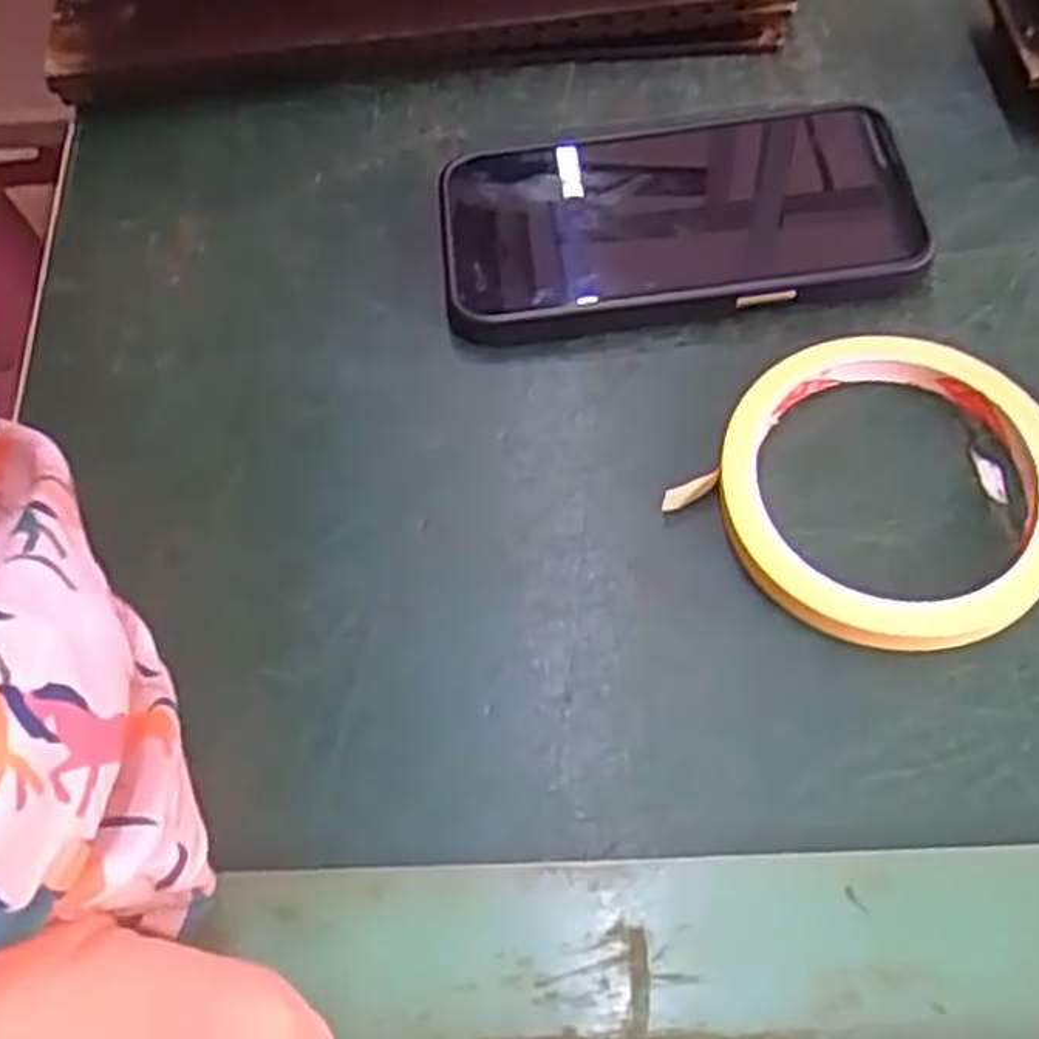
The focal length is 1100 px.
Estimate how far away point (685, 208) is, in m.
0.353
